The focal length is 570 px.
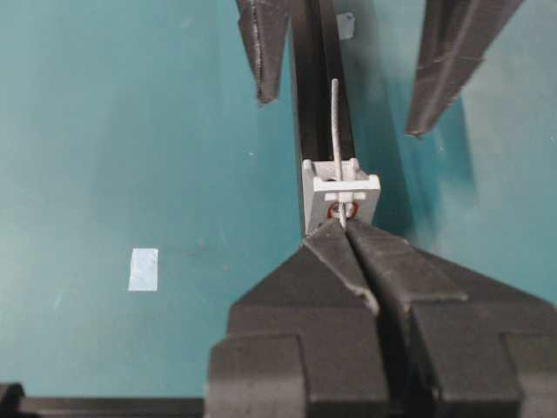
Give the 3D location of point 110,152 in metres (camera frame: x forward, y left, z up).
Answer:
(0.245, 0.071, 0.028)

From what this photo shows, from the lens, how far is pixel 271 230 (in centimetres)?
22.6

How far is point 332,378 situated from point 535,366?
0.027 meters

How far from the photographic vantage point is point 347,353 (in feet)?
0.248

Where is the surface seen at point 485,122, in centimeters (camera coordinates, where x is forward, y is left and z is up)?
(25.7, -9.5, 4.3)

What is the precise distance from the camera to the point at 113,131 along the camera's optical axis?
251 mm

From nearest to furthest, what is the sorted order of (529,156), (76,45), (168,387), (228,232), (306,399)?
(306,399) < (168,387) < (228,232) < (529,156) < (76,45)

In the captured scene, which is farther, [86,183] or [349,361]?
[86,183]

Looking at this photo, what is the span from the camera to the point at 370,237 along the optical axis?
13.1cm

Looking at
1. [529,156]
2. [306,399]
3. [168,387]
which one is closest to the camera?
[306,399]

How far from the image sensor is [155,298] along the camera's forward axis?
0.692 ft

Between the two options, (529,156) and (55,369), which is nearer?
(55,369)

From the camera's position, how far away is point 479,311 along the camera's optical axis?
84mm

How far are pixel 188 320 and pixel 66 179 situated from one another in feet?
0.273

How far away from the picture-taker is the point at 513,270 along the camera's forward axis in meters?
0.219

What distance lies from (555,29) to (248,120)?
6.60 inches

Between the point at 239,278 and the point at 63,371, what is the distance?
70mm

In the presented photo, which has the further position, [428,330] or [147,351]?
[147,351]

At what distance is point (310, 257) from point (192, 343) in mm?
102

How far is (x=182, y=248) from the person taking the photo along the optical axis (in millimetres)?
222

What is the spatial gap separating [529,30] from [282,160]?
0.152 meters

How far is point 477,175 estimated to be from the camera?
242 millimetres

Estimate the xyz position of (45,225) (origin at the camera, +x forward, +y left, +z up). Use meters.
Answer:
(0.226, 0.092, -0.003)
